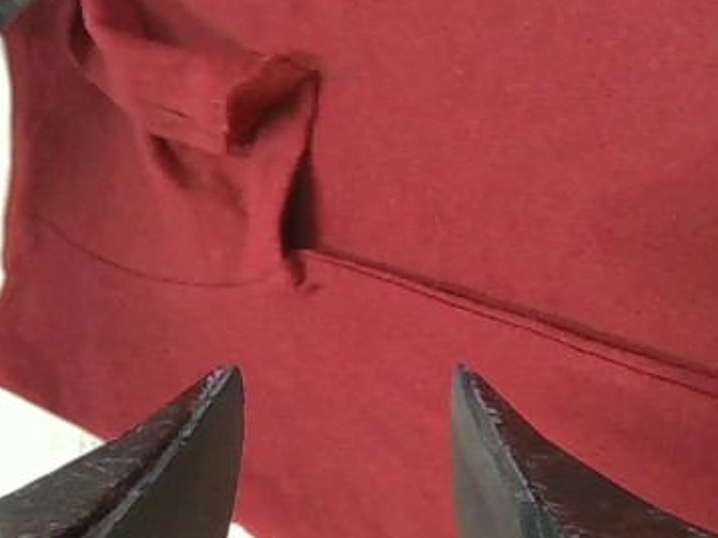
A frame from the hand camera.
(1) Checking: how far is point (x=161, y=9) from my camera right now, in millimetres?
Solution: 332
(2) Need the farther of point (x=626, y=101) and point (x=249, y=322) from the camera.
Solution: point (x=249, y=322)
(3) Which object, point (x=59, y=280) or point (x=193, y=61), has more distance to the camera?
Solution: point (x=59, y=280)
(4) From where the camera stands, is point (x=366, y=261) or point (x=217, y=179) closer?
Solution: point (x=366, y=261)
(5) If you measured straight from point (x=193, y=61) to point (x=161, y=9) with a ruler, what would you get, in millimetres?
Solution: 62
